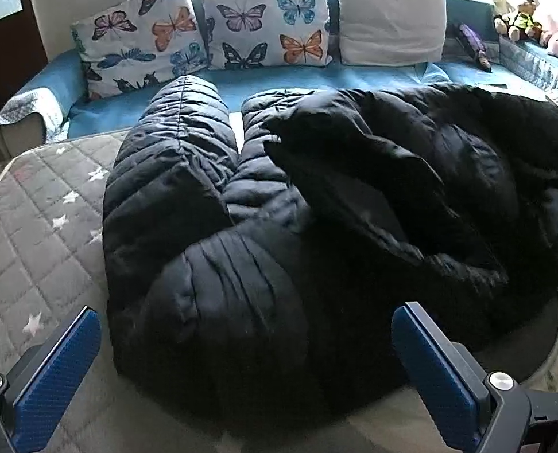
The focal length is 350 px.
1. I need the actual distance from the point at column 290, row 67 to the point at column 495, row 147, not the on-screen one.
about 1.977m
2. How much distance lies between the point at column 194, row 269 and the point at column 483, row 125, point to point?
about 0.341m
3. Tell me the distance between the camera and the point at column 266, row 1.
about 1.874m
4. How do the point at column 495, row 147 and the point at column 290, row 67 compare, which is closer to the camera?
the point at column 495, row 147
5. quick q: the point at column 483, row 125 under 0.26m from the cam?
no
